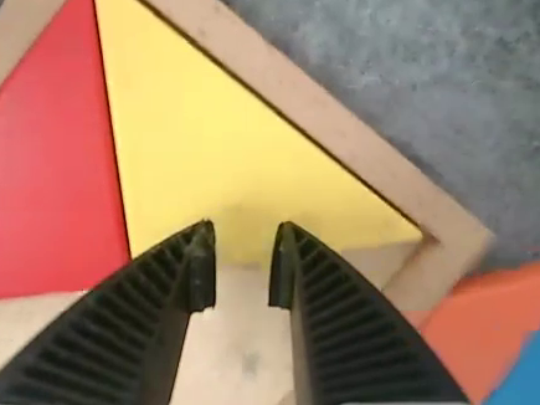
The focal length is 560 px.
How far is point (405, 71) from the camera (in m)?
0.137
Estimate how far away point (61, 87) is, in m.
0.121
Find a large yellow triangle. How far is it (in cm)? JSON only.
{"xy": [205, 141], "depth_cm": 12.5}
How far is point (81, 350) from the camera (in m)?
0.087
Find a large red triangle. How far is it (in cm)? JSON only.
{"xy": [5, 164], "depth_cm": 12.3}
